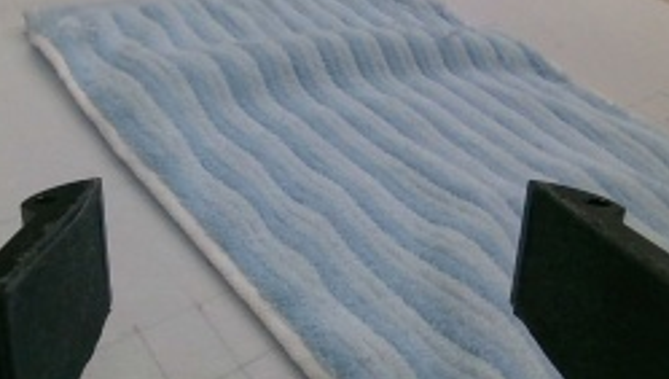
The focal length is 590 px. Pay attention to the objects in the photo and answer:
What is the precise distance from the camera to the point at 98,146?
0.698 feet

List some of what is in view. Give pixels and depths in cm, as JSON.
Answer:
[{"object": "towel", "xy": [385, 135], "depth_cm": 27.0}]

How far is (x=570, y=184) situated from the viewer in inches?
11.00

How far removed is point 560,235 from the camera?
9.5cm

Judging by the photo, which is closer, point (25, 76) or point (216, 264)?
point (216, 264)

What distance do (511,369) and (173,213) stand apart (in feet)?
0.391

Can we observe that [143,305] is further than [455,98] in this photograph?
No

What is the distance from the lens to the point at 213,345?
0.537 feet

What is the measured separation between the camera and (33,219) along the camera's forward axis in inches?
3.16

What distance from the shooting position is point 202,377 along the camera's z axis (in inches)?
6.10

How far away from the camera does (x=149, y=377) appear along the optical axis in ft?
0.493

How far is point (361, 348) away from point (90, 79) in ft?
0.536

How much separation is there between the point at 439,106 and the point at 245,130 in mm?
109

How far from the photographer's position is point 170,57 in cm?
26.8

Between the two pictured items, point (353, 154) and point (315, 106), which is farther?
point (315, 106)

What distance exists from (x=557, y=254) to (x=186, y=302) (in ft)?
0.368

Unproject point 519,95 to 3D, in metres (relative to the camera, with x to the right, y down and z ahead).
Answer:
(0.100, -0.052, 0.336)

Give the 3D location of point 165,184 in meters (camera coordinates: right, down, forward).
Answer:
(-0.062, -0.002, 0.208)
